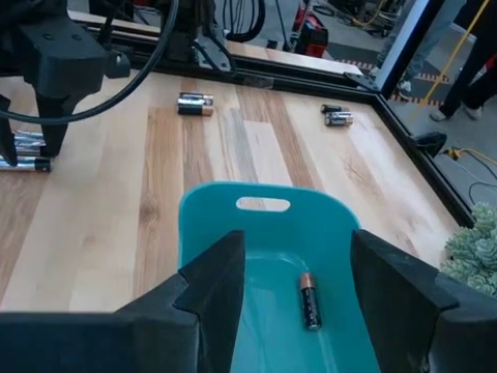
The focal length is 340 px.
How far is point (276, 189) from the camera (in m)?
0.28
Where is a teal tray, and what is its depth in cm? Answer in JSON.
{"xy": [297, 238], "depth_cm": 31.6}
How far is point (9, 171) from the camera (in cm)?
31.9
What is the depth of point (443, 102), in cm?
286.1
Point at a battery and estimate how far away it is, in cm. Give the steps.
Location: (307, 281)
Opposite edges: (304, 274), (314, 330)
Apparent span = √((314 - 304)² + (330 - 274)²) = 57 px
True span ≈ 4.8 cm
Distance from the camera = focal length × true span / apparent span = 340 × 4.8 / 57 = 28.6 cm
